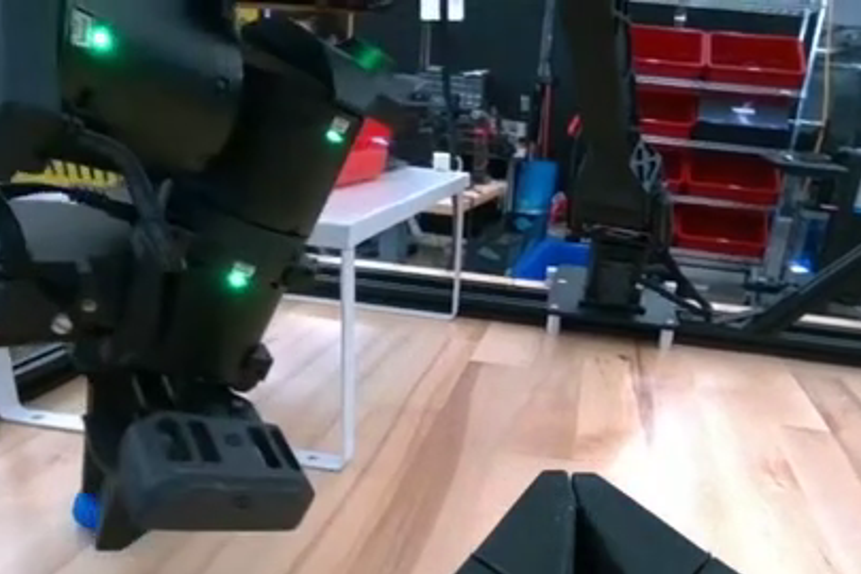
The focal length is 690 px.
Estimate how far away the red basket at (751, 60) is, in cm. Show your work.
Physical size ≈ 50.9 cm
Opposite edges: (708, 56), (805, 64)
Size in the image = √((805 - 708)² + (64 - 56)²) = 97 px
Depth = focal length × physical size / size in the image = 690 × 50.9 / 97 = 362.1 cm
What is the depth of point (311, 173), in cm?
23.6
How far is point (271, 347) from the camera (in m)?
0.555
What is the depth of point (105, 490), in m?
0.277
